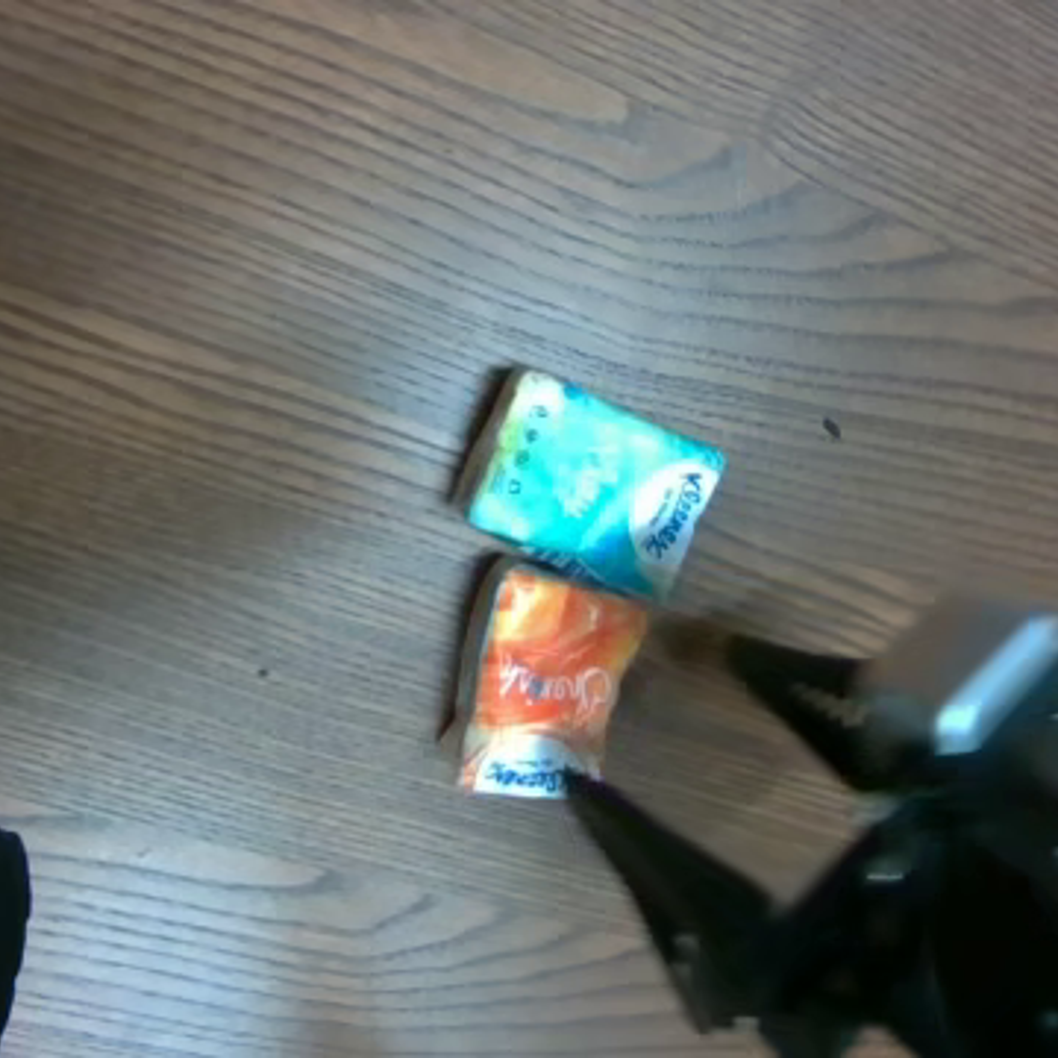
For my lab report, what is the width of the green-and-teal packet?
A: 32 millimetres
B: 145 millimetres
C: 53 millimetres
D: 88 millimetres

C: 53 millimetres

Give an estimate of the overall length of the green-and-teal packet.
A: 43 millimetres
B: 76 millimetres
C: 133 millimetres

B: 76 millimetres

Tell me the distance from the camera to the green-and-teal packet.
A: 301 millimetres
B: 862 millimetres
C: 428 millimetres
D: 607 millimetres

A: 301 millimetres

